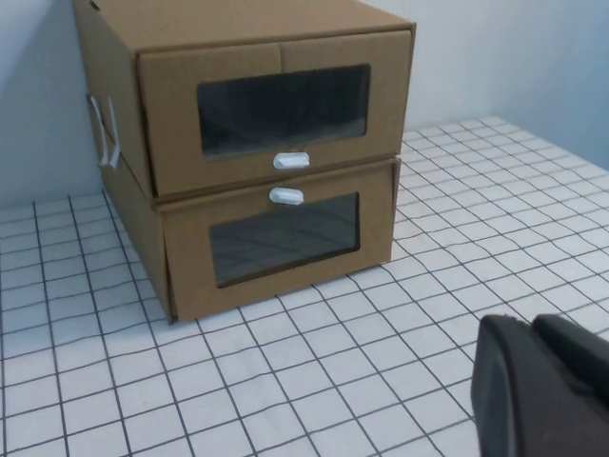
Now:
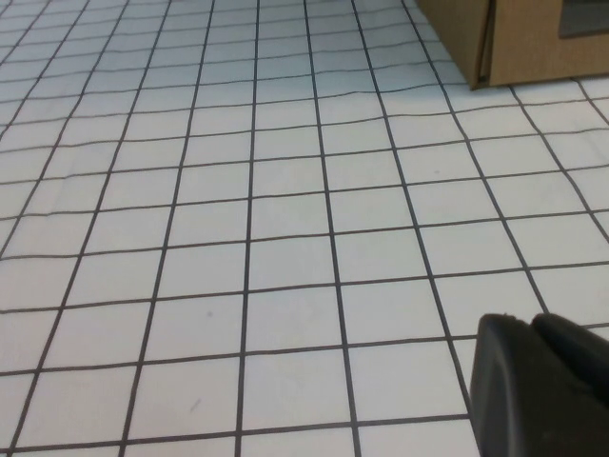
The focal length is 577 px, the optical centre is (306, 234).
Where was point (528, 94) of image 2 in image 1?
[208, 323]
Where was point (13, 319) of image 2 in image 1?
out of view
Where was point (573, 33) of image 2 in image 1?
[228, 284]
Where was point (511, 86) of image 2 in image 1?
[196, 318]
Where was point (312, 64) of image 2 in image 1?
[49, 312]
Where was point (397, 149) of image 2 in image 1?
[117, 388]
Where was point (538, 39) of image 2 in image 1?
[206, 292]
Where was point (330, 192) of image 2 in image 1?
[68, 436]
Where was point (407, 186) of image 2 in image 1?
[124, 419]
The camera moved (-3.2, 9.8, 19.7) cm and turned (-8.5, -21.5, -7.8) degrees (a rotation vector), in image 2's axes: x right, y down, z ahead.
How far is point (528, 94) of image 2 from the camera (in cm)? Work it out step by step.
Match in image 1: (208, 323)
Lens distortion: small
Without the rotation = (208, 323) rotated by (8.5, 21.5, 7.8) degrees = (421, 237)
Shift in y = 237 - 94 = 143 px
Pixels from centre = 237 - 234 = 3 px
Depth = (focal length * move down - pixels from centre * move ahead) / shift = (577 * 9.8 - 3 * 19.7) / 143 = (5654.6 - 59.1) / 143 = 5595.5 / 143 = 39.1 cm
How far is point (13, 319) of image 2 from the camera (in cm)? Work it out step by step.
Match in image 1: out of view, so can't triangulate
Depth by eye ~ 27.8 cm
